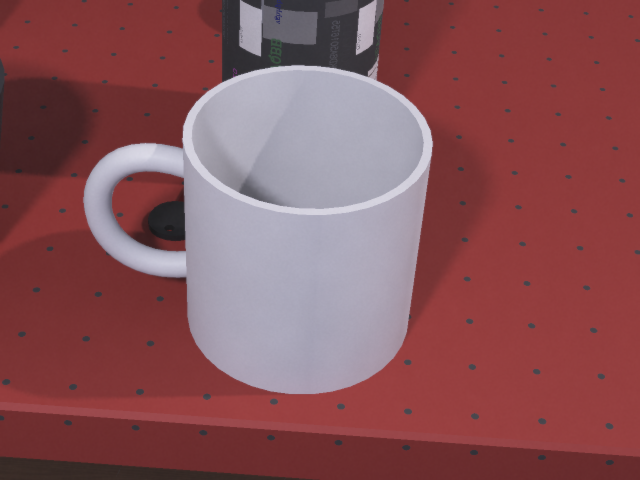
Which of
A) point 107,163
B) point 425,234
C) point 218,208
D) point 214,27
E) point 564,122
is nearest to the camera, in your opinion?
point 218,208

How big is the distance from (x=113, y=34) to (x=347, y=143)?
19.9 centimetres

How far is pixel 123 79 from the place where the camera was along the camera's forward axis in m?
0.583

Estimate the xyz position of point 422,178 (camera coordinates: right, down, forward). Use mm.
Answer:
(34, -20, 405)

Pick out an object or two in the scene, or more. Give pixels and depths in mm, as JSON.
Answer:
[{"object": "mug", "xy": [282, 262], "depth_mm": 398}]

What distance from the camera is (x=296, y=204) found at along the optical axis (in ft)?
1.596

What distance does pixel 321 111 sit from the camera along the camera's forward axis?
1.497 feet

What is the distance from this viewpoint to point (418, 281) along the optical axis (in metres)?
0.487

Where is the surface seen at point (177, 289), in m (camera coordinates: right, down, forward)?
(-0.055, 0.019, 0.476)

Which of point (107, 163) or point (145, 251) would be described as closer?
point (107, 163)

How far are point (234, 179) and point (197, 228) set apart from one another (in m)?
0.055

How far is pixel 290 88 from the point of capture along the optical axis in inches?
17.69

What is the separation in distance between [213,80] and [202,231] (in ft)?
0.622

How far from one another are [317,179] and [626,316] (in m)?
0.132

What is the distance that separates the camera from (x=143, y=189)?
20.53 inches

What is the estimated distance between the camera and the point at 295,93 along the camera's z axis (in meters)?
0.451

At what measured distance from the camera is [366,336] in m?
0.430

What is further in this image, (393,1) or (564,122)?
(393,1)
